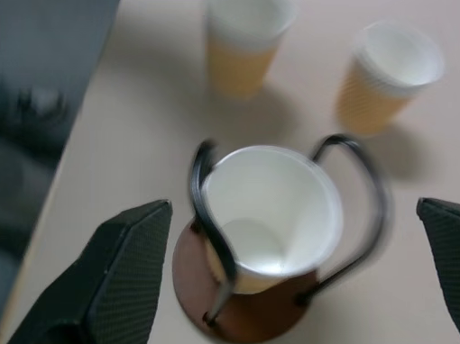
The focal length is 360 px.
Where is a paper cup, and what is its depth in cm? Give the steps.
Location: (398, 60)
Opposite edges: (354, 47), (406, 104)
Size in the image = √((406 − 354)² + (104 − 47)²) = 77 px
Actual size ≈ 6.7 cm
Depth = focal length × actual size ÷ size in the image = 360 × 6.7 ÷ 77 = 31.3 cm
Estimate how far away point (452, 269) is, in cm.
8.6
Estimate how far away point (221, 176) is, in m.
0.20
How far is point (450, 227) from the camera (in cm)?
8.6
